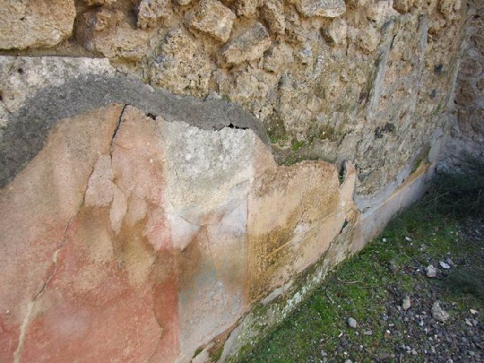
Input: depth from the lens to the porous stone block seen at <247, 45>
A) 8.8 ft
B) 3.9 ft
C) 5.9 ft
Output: C
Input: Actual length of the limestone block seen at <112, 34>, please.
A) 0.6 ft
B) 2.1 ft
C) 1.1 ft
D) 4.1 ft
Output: A
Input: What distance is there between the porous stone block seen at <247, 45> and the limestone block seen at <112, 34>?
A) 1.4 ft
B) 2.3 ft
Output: A
